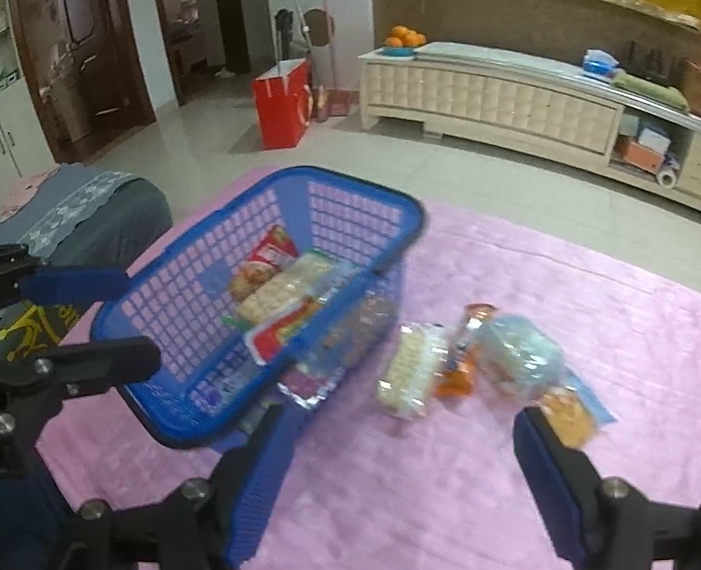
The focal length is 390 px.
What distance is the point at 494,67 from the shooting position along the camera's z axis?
4.034ft

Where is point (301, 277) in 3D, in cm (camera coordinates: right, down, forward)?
(-4.9, -0.8, 38.2)

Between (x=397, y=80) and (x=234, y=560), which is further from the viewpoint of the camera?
(x=397, y=80)

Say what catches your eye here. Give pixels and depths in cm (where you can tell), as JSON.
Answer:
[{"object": "cookie packet", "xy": [569, 413], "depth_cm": 26.6}, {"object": "long cream cabinet", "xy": [498, 97], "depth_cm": 131.2}, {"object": "clear bag", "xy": [520, 355]}, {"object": "red bag", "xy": [284, 102], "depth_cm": 150.3}, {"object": "pink tablecloth", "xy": [686, 374], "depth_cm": 28.7}, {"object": "blue plastic basket", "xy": [351, 183], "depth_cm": 34.8}]

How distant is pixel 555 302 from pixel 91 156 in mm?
3019

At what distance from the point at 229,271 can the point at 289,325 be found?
0.309 ft

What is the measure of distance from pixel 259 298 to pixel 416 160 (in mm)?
1268

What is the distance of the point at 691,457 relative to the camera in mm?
226

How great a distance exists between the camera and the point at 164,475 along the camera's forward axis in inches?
11.51

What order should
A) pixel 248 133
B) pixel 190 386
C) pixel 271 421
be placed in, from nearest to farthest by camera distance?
pixel 271 421 < pixel 190 386 < pixel 248 133

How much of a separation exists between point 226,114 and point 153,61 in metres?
0.84

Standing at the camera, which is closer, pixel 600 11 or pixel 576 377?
pixel 576 377

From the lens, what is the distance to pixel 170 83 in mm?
2402

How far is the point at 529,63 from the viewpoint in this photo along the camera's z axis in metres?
1.22

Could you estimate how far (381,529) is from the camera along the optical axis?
248 mm

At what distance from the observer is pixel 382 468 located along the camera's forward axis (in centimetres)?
28.3

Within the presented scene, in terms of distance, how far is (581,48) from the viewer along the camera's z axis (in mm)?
1222

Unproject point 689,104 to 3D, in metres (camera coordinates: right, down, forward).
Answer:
(1.240, -0.733, 0.905)
